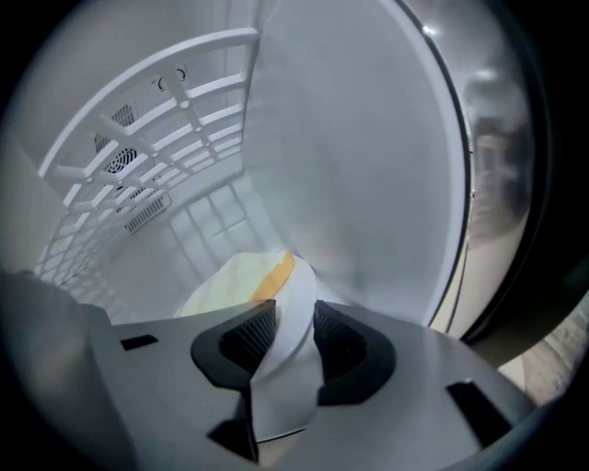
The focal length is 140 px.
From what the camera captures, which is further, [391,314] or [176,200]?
[176,200]

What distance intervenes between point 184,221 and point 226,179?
87 millimetres

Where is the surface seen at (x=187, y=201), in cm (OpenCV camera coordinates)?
(-15.3, -4.7, 16.8)

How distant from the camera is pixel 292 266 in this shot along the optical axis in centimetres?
14.4

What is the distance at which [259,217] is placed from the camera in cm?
21.1

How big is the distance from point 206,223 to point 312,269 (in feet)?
0.538

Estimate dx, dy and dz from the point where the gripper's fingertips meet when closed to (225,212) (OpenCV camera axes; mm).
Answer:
(-94, -85, 85)

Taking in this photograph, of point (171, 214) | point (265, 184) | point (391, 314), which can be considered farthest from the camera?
point (171, 214)

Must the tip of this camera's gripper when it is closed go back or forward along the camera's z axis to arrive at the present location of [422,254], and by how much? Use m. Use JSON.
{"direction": "back", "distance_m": 0.073}

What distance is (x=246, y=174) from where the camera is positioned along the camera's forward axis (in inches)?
7.36

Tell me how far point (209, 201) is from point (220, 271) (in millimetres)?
101

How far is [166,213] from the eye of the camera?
0.159 metres

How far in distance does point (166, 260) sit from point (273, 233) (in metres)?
0.182

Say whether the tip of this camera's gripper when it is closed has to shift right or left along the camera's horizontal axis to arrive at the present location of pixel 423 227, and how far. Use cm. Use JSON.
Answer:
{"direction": "right", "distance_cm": 4.3}

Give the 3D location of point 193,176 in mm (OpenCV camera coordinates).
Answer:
(-141, -81, 161)

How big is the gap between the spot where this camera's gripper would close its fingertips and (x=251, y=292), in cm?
3.8

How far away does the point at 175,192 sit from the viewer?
0.158 metres

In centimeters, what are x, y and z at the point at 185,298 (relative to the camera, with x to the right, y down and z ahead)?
(-18.9, 11.2, 19.1)

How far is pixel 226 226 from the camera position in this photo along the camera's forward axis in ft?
0.647

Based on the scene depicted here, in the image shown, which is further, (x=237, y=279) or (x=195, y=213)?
(x=195, y=213)

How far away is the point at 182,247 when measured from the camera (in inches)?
7.03

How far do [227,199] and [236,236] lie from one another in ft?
0.191

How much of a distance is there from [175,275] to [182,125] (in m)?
0.221

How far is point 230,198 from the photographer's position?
189mm

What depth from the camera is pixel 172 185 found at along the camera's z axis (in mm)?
143

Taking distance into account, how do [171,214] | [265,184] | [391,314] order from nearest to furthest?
[391,314], [265,184], [171,214]

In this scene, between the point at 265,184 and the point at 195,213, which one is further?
the point at 195,213
